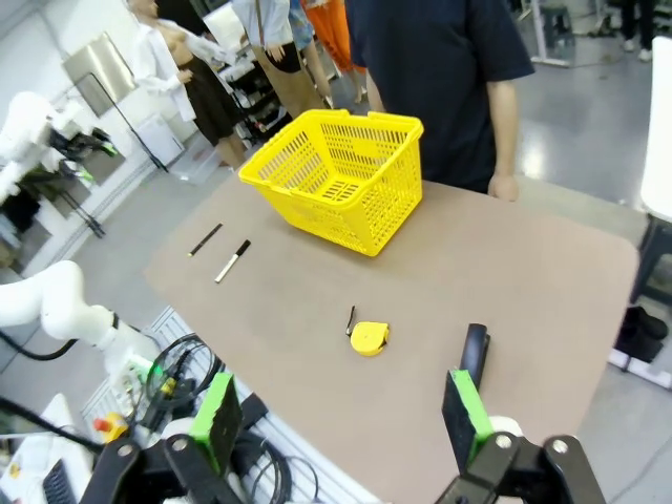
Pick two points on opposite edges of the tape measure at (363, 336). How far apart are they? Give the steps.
Actual size ≈ 5.7 cm
Endpoints: (356, 351), (371, 322)
Size in pixels = √((371 - 356)² + (351 - 322)²) = 33 px
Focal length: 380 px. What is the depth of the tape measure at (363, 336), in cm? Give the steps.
Distance = focal length · actual size / size in pixels = 380 · 5.7 / 33 = 65.6 cm
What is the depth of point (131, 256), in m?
3.08
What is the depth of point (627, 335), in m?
1.13
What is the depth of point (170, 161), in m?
4.16
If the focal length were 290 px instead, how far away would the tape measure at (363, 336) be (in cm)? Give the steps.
Distance = focal length · actual size / size in pixels = 290 · 5.7 / 33 = 50.1 cm
